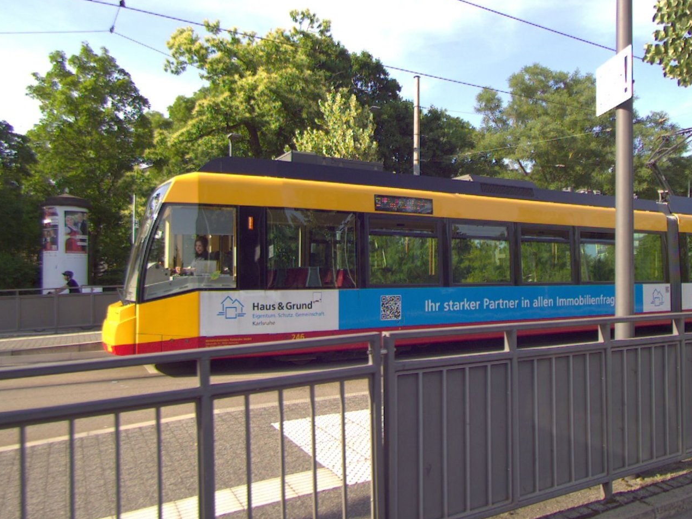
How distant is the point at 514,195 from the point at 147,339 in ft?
24.5

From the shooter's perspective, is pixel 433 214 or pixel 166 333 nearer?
pixel 166 333

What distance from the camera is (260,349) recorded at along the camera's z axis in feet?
27.5

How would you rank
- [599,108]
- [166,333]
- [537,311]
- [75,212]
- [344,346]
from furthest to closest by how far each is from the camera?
[75,212], [537,311], [344,346], [166,333], [599,108]

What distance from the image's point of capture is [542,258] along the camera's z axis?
1334 centimetres

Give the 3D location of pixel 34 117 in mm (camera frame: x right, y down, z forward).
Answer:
(-13998, -6133, 25049)

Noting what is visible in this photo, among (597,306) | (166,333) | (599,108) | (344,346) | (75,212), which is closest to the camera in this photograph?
(599,108)

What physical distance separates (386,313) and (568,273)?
186 inches

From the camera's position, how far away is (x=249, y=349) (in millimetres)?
8352

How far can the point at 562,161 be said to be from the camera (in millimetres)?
30212

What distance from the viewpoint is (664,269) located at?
1316 cm

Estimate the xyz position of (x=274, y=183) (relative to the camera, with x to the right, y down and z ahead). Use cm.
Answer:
(-112, -116, 861)

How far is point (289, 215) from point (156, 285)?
142 inches

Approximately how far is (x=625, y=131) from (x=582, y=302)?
9414 mm

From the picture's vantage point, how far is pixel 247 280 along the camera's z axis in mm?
8422

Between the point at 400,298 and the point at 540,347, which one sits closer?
the point at 400,298

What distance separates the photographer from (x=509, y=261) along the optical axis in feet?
35.2

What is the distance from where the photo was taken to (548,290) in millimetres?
11233

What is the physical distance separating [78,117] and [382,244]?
19.1 m

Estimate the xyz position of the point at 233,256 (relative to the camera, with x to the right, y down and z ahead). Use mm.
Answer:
(-1700, -37, 8288)

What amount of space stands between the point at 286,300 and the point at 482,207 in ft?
14.5

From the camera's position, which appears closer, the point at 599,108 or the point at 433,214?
the point at 599,108

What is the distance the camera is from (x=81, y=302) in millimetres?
12459
